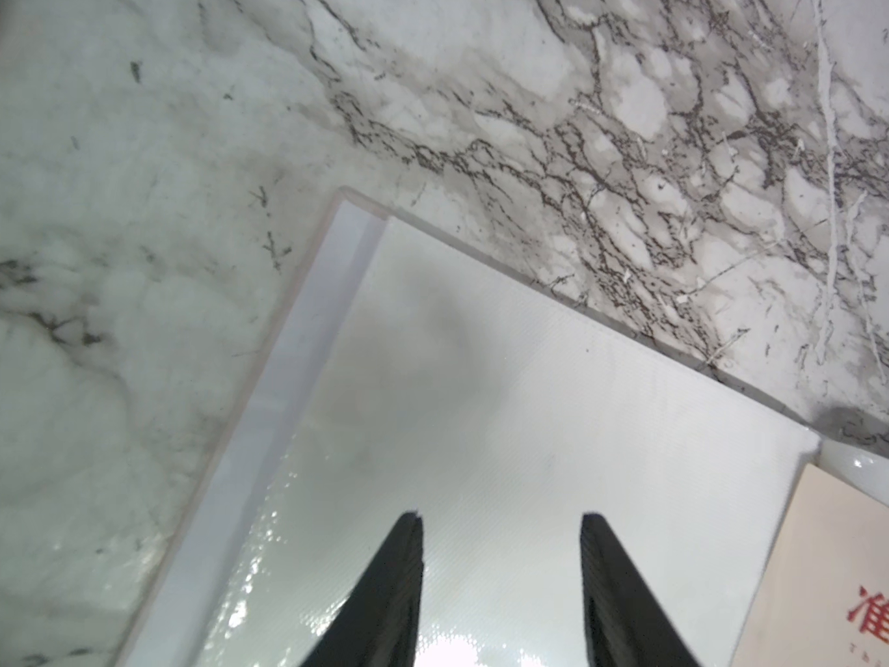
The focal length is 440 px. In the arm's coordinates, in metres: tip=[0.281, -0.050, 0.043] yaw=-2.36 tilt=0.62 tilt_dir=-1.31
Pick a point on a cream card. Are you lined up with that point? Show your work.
Cream card: at (872, 596)
Spot straight below the gripper: (464, 493)
Gap right in the picture ≈ 0.129 m
Gap up in the picture ≈ -0.039 m
Picture right, in the arm's axes = (cos(yaw), sin(yaw)) = (cos(-2.36), sin(-2.36)) = (-0.710, -0.704)
Picture up, in the arm's axes = (-sin(yaw), cos(yaw)) = (0.704, -0.710)
Move = gap right × picture right + gap up × picture up = 0.129 × (-0.710, -0.704) + (-0.039) × (0.704, -0.710) = (-0.119, -0.063) m
New position = tip + move = (0.281, -0.050) + (-0.119, -0.063) = (0.162, -0.113) m
Length of the move = √((-0.119)² + (-0.063)²) = 0.135 m
Lined up (within 0.02 m)? 0.135 ≥ 0.02, so no
